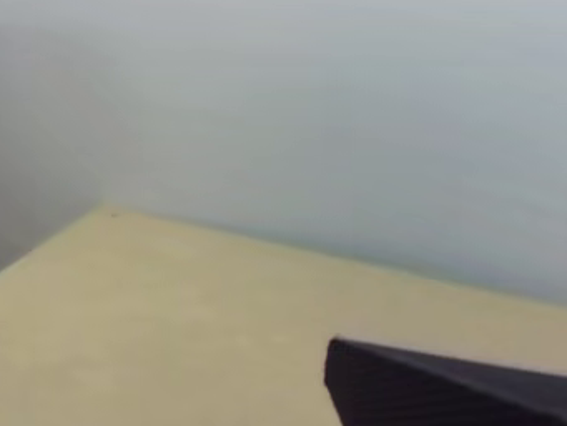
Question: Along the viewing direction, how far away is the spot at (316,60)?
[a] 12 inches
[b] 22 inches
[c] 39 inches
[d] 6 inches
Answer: b

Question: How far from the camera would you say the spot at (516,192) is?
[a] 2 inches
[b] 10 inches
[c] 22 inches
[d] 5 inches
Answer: c

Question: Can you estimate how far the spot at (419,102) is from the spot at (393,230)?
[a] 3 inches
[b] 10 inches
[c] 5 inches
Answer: c

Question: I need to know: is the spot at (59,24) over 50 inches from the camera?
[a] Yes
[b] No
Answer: b

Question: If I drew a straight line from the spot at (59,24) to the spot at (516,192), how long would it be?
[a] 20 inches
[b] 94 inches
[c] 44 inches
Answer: a

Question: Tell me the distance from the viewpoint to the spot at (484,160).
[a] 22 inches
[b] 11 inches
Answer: a

